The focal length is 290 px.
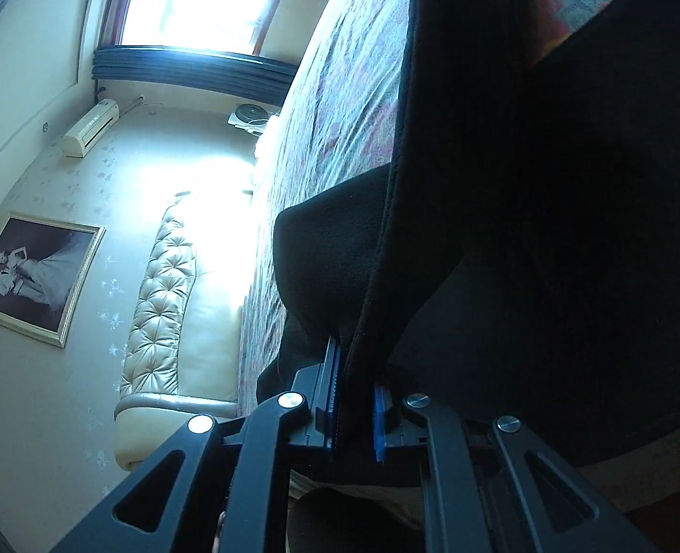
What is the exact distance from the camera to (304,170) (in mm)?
565

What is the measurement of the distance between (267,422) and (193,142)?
9.582 feet

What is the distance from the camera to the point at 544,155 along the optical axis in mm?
105

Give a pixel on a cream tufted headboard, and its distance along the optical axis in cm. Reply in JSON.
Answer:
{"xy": [164, 306], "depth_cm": 122.9}

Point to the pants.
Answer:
[568, 200]

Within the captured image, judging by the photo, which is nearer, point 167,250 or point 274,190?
point 274,190

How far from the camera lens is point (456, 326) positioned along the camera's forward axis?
146mm

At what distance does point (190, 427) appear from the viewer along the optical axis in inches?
2.61

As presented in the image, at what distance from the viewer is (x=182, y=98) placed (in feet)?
8.265

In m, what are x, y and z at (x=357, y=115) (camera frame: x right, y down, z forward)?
(0.020, -0.208, 0.338)

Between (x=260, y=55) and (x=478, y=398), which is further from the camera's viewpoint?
(x=260, y=55)

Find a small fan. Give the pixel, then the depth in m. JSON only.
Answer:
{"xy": [253, 117], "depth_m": 2.433}

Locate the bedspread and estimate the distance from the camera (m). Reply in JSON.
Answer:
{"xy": [349, 95], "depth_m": 0.380}

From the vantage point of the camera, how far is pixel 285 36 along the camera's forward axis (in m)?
2.194

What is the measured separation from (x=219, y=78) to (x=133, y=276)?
220.1 centimetres

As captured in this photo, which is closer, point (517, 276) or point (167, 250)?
point (517, 276)

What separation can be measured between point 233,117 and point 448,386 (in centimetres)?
292.3

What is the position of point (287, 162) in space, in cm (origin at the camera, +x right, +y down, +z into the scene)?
(-15.4, -32.9, 79.6)

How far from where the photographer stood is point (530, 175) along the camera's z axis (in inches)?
4.42

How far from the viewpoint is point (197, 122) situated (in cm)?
252.2

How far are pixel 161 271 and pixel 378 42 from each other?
146.9 cm
